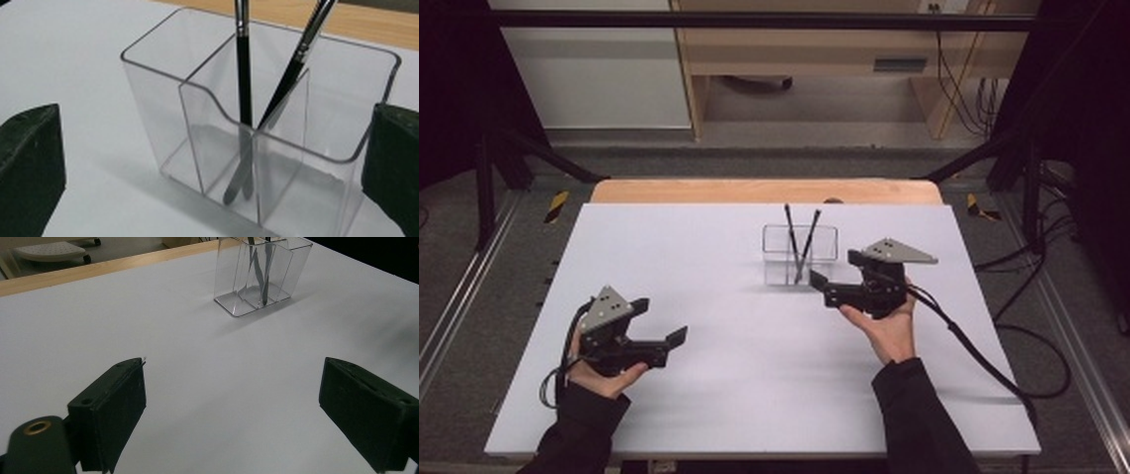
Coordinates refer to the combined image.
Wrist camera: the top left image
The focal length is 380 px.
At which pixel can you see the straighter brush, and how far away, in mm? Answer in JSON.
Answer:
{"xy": [239, 22], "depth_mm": 205}

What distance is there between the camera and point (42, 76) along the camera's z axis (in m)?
0.378

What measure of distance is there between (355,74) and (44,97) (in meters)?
0.278

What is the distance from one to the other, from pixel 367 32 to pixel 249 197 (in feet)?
0.865

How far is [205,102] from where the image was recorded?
0.591 ft

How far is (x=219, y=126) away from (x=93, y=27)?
312mm

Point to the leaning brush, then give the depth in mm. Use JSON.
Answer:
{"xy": [309, 39], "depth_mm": 190}

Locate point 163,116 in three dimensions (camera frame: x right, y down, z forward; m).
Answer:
(-0.026, -0.001, 0.215)

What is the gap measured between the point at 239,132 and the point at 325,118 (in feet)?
0.218

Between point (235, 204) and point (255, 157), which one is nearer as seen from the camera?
point (255, 157)

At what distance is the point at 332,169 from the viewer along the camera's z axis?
160 mm

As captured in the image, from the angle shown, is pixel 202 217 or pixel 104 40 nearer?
pixel 202 217

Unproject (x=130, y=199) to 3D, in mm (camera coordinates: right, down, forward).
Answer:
(-54, 55, 257)

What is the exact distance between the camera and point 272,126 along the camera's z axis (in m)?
0.191

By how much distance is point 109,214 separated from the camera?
249 millimetres

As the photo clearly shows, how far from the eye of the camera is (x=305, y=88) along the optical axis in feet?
0.697

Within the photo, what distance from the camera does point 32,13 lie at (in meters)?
0.489

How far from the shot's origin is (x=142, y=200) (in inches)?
10.04

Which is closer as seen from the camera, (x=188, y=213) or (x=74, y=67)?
(x=188, y=213)
